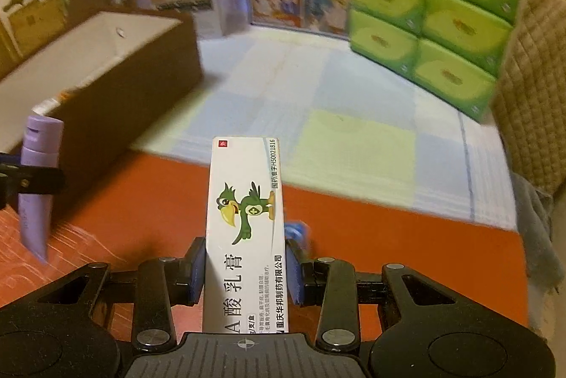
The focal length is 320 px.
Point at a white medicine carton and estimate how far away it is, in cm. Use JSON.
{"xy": [245, 281], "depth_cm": 12.4}
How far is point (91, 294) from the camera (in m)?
0.069
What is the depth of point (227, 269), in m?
0.127
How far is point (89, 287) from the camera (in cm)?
7.3
